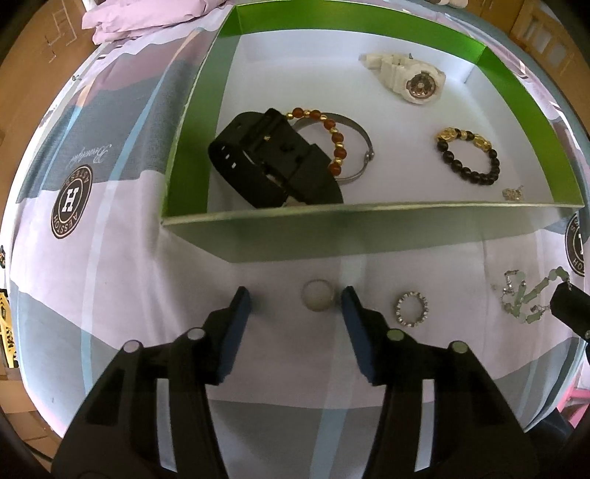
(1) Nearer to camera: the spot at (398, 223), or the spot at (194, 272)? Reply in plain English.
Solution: It looks like the spot at (398, 223) is nearer.
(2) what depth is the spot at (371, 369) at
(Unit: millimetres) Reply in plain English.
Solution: The spot at (371, 369) sits about 64mm away.
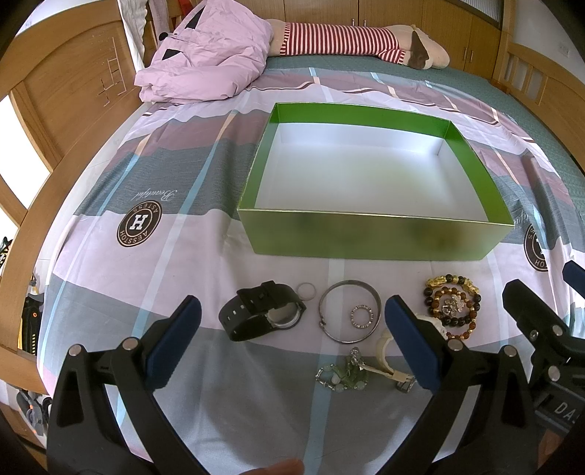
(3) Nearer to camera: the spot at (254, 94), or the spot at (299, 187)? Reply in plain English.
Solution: It looks like the spot at (299, 187) is nearer.
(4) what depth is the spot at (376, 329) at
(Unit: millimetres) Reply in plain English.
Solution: The spot at (376, 329) sits about 185mm away.
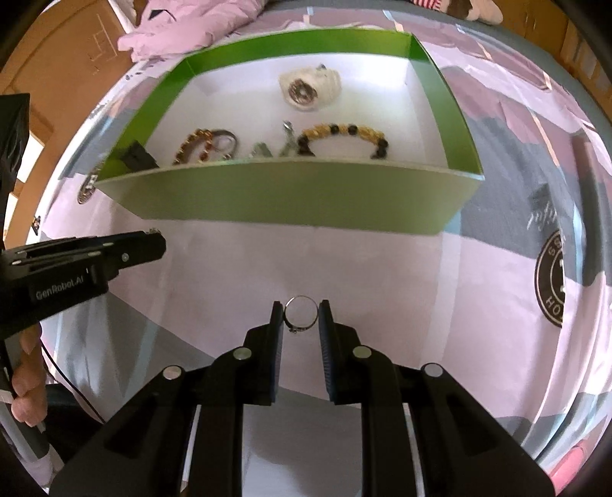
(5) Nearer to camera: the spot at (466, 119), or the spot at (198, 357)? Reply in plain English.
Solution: It looks like the spot at (198, 357) is nearer.
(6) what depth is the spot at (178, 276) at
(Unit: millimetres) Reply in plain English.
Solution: The spot at (178, 276) sits about 174mm away.
